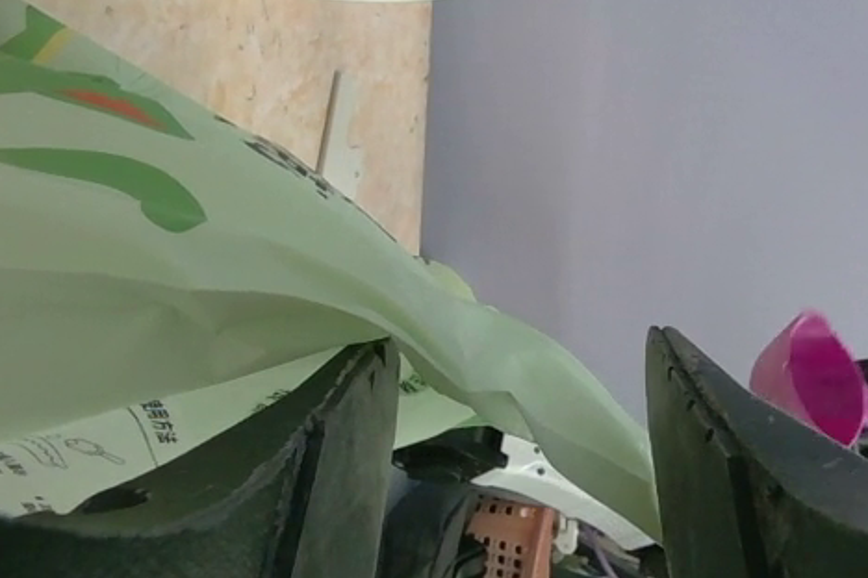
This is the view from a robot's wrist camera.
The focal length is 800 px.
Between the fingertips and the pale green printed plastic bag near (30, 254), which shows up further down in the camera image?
The fingertips.
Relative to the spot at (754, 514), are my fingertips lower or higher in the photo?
Higher.
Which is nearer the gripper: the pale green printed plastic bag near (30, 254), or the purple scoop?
The pale green printed plastic bag.
